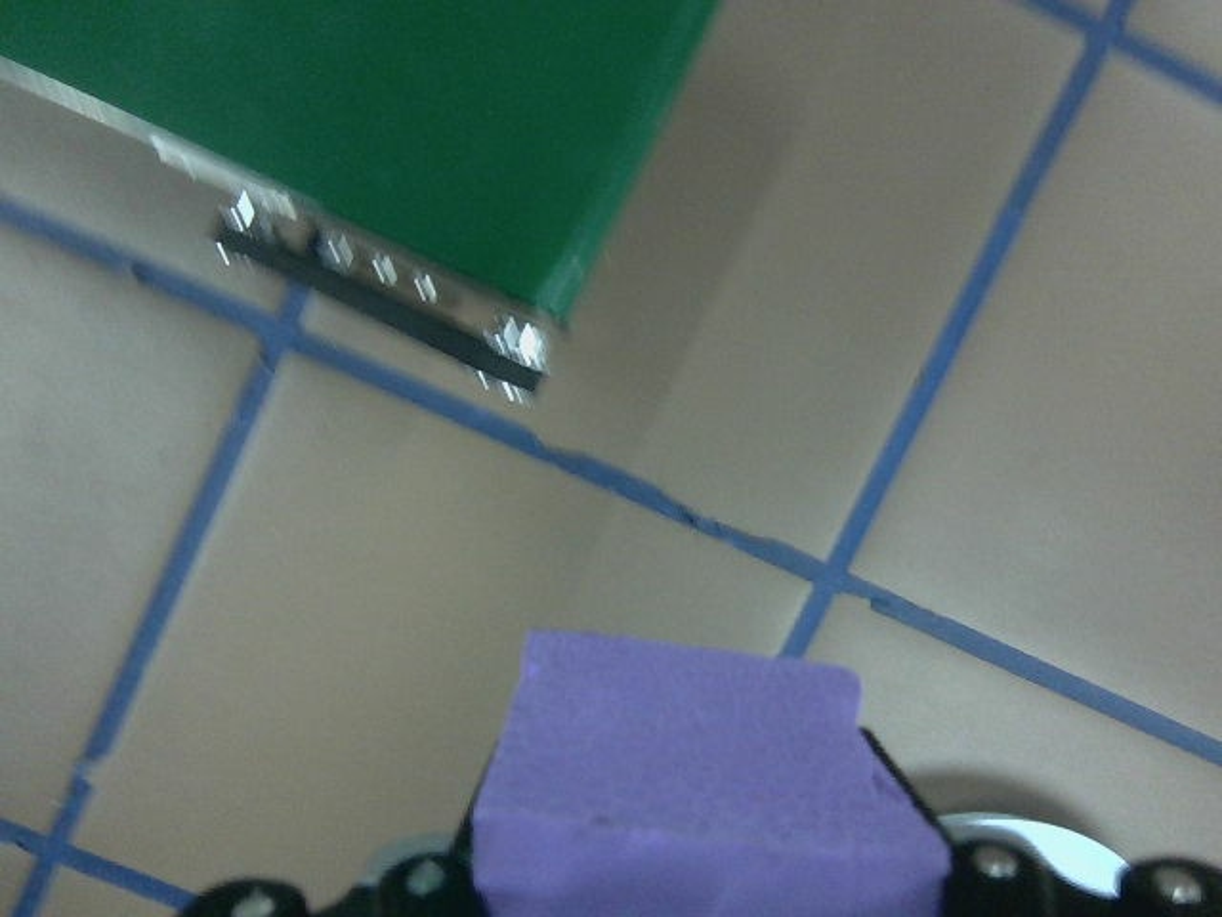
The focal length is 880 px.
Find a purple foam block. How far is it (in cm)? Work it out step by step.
Pixel: (669, 782)
Endpoints: (487, 774), (890, 774)
Size in pixels = 890 - 487 = 403 px
True size ≈ 6.1 cm
Depth = focal length × true size / size in pixels = 880 × 6.1 / 403 = 13.3 cm
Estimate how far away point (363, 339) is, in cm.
34.2
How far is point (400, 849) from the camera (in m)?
0.366
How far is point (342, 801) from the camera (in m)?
0.368
